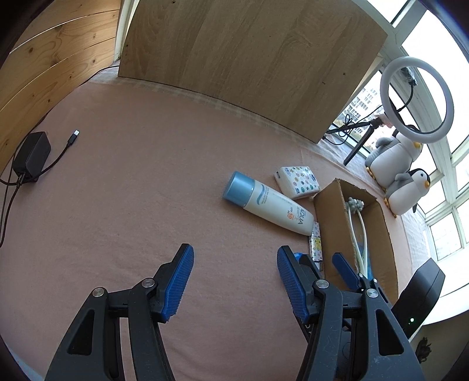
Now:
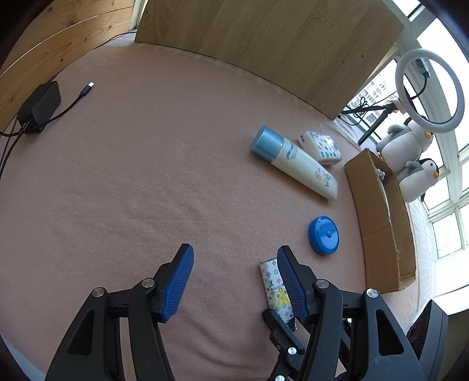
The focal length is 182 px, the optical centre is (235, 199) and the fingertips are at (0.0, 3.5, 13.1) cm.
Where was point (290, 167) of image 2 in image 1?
[261, 210]
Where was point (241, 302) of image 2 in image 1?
[211, 333]
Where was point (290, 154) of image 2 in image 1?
[260, 199]
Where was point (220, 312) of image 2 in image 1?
[193, 341]
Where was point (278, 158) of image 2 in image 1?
[249, 204]
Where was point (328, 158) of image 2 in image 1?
[303, 193]
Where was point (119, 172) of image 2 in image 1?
[106, 227]
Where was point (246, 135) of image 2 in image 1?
[219, 179]
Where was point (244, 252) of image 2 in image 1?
[215, 293]
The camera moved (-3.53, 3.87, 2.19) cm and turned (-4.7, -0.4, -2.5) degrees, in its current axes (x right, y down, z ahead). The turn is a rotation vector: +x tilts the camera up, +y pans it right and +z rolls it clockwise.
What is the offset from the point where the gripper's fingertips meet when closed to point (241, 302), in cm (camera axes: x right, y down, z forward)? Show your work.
Same point in image 1: (211, 333)
Lens distortion: too large to triangulate
Depth ≈ 15.3 cm
Right of the camera ≈ 0.6 cm
Down from the camera ≈ 9.8 cm
From the fingertips = (right, down, depth) − fingertips = (0.6, 9.8, 15.3) − (0.0, 3.5, 13.1) = (0.6, 6.3, 2.2) cm
Between the fingers? no
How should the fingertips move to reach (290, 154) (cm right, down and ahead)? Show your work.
Same point in image 1: (260, 199)
Lens distortion: too large to triangulate
Depth ≈ 22.3 cm
Right of the camera ≈ 7.1 cm
Down from the camera ≈ -5.8 cm
From the fingertips = (right, down, depth) − fingertips = (7.1, -5.8, 22.3) − (0.0, 3.5, 13.1) = (7.1, -9.3, 9.2) cm
Between the fingers? no
